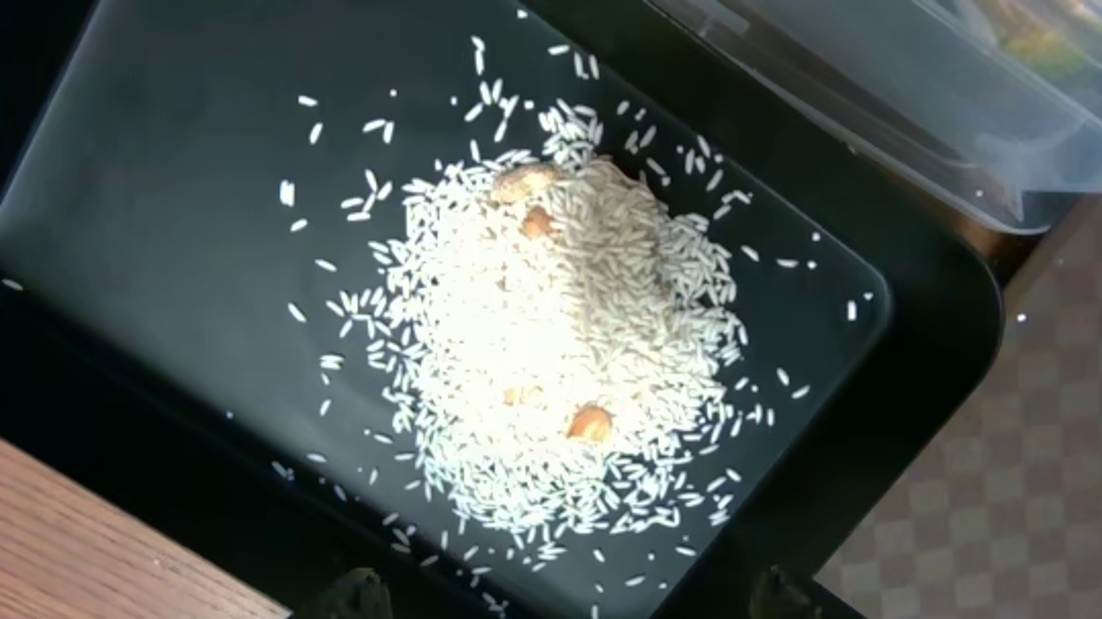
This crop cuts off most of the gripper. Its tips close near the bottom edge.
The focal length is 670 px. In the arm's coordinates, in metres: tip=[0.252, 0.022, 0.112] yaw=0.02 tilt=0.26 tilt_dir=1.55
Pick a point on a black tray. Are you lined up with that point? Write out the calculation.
Black tray: at (154, 456)
Where the gripper would land: (558, 405)
Offset right in the image ≈ -0.124 m
Offset up in the image ≈ -0.016 m
Image right, in the arm's axes = (cos(yaw), sin(yaw)) = (cos(0.02), sin(0.02)) = (1.000, 0.020)
Image up, in the arm's axes = (-sin(yaw), cos(yaw)) = (-0.020, 1.000)
Move = offset right × image right + offset up × image up = -0.124 × (1.000, 0.020) + (-0.016) × (-0.020, 1.000) = (-0.124, -0.018) m
Goal = tip + move = (0.252, 0.022) + (-0.124, -0.018) = (0.128, 0.004) m
Length of the move = √((-0.124)² + (-0.018)²) = 0.125 m
Lined up (within 0.02 m)? 0.125 ≥ 0.02, so no
